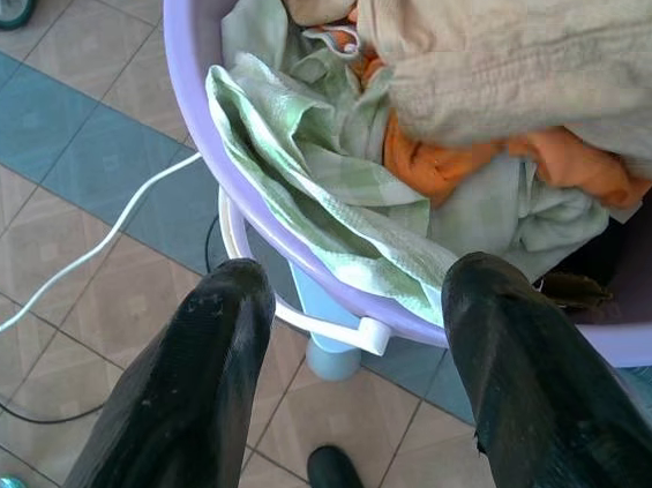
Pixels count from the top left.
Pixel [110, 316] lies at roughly 80.3 cm from the camera.
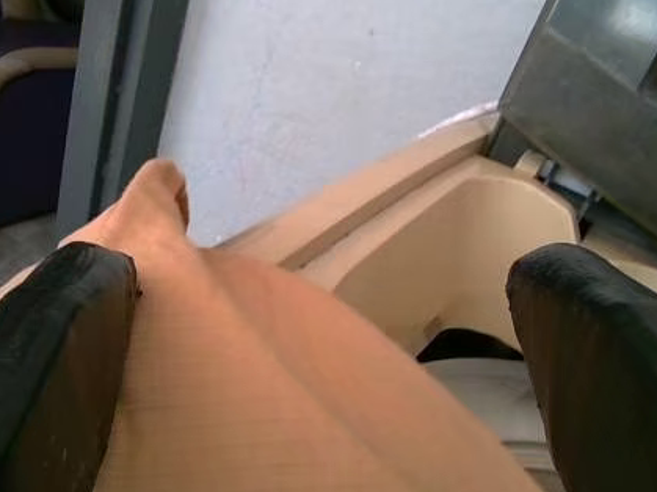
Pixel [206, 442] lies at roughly 8.9 cm from the camera.
